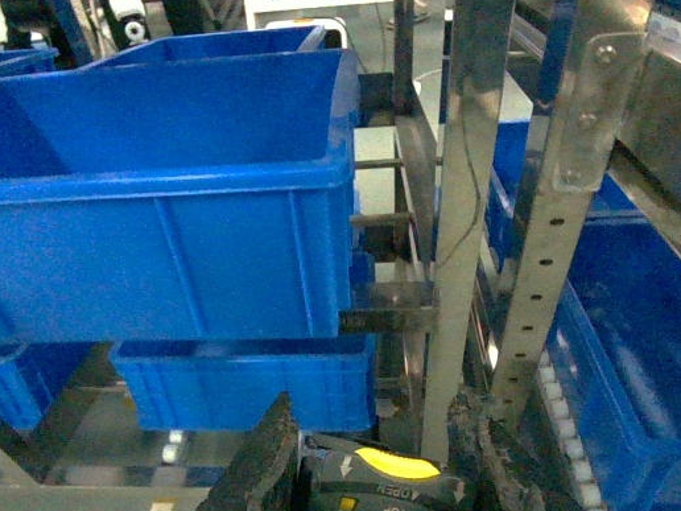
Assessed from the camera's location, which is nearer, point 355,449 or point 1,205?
point 355,449

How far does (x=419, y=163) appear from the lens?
33.75 inches

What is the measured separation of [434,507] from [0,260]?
446mm

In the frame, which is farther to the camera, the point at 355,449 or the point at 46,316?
the point at 46,316

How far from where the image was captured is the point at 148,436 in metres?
0.940

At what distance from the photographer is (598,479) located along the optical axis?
2.333 feet

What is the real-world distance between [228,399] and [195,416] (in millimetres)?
81

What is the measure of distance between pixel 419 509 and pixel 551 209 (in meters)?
0.438

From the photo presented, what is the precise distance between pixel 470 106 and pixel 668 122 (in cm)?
13.0

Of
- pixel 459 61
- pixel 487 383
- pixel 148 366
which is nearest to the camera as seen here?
pixel 459 61

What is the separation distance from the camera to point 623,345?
895 millimetres

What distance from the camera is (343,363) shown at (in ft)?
2.601

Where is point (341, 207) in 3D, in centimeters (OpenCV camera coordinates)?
(0.0, -3.5, 39.6)

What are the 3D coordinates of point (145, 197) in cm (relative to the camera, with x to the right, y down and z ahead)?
(-14.0, -4.2, 37.7)

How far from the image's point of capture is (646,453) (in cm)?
58.5

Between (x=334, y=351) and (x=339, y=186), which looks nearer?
(x=339, y=186)

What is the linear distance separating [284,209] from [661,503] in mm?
609

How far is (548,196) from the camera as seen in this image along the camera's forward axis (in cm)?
46.2

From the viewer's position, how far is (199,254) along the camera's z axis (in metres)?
0.407

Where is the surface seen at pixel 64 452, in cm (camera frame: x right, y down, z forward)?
(-50.0, 35.6, 91.6)

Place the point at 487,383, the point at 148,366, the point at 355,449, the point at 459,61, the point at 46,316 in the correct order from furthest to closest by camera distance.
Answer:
the point at 148,366 → the point at 487,383 → the point at 46,316 → the point at 459,61 → the point at 355,449

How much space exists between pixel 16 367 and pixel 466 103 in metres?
0.824

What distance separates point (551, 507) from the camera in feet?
0.219
